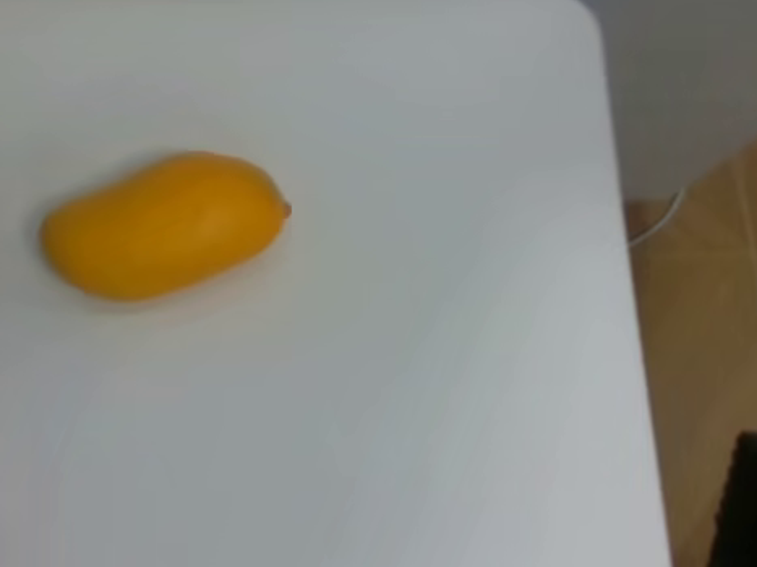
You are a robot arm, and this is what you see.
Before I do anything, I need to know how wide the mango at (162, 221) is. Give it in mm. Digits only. 63
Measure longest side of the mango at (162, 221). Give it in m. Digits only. 0.115
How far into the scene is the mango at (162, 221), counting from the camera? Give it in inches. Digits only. 18.8
